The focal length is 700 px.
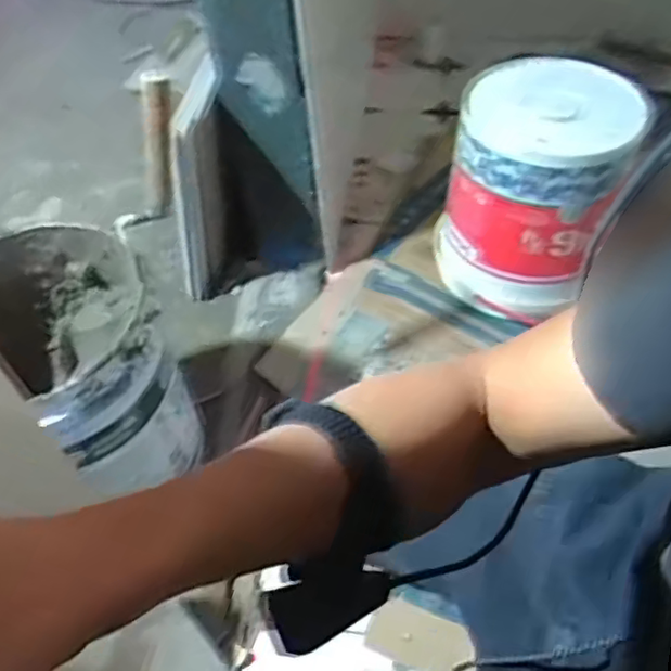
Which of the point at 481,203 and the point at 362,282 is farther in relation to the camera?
the point at 362,282

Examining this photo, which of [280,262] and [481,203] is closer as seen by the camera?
[481,203]

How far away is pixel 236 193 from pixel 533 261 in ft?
1.631

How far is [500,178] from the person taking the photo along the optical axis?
1017 millimetres

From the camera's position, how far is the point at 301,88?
1.019m

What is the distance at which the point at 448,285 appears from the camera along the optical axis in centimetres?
121.2

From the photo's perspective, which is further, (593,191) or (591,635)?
(593,191)

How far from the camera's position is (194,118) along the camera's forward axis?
1.036 m

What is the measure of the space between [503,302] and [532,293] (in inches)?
1.97

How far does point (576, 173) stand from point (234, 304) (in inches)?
24.62

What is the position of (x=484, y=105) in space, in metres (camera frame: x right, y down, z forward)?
(0.236, -0.365, 1.106)

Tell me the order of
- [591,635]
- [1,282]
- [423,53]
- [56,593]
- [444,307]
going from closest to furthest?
[56,593], [591,635], [1,282], [444,307], [423,53]

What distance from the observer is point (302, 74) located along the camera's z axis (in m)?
1.005

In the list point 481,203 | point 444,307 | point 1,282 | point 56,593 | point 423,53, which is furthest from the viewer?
point 423,53

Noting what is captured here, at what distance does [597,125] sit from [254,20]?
0.551 metres

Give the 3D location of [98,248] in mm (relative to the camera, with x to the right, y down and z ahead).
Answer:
(-310, -113, 911)

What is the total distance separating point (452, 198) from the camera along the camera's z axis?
3.600ft

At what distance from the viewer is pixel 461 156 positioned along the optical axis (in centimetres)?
104.6

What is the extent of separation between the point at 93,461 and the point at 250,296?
50.6 centimetres

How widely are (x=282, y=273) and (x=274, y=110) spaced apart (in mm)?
324

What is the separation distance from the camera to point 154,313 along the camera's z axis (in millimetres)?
832

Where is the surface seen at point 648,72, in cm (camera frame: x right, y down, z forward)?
(66.1, -55.6, 146.9)

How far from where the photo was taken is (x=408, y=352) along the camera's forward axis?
114.3 cm
